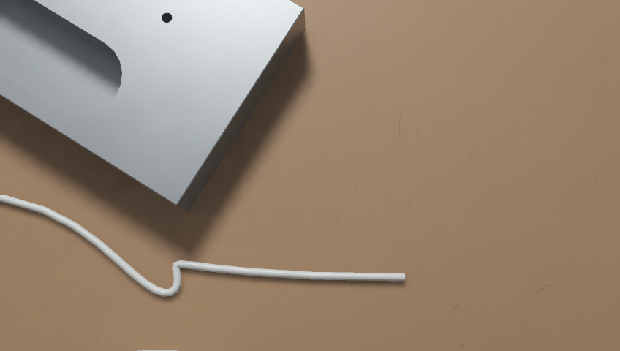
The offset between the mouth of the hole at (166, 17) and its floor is 0.7 centimetres.
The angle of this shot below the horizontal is 81°.
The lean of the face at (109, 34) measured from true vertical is 90°.
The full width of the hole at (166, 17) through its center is 0.6 centimetres.
